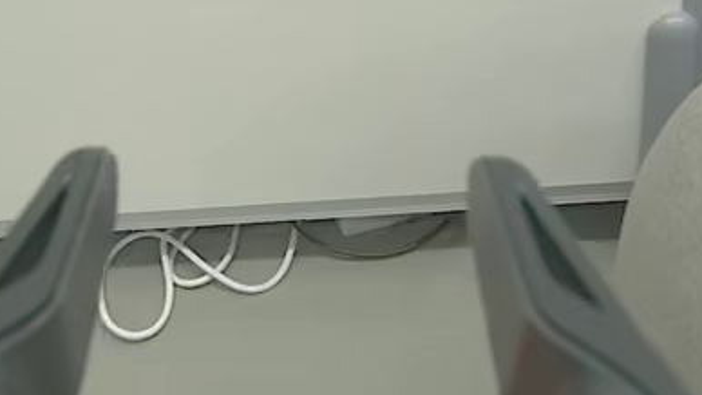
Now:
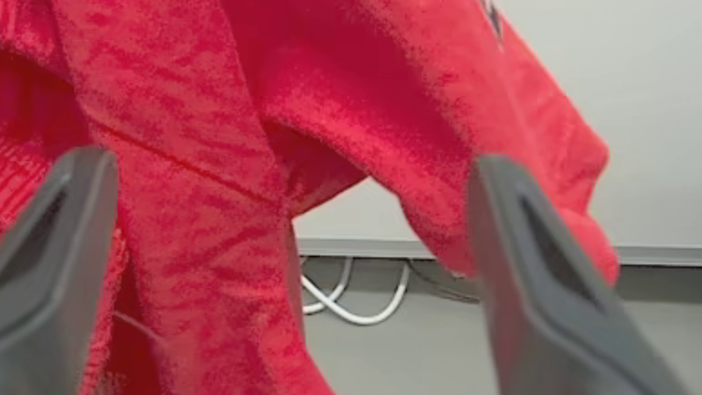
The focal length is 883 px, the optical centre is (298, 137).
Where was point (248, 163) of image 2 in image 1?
moved
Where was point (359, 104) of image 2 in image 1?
moved
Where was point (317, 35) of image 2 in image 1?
moved
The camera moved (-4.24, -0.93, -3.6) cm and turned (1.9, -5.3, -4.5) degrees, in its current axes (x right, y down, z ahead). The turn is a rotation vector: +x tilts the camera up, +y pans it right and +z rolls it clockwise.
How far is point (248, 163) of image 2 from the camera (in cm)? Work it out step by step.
Same point in image 1: it moved, so can't triangulate
Depth by eye ≈ 15.9 cm
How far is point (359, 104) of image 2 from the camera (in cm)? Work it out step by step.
Same point in image 1: it moved, so can't triangulate
Depth by eye ≈ 15.3 cm
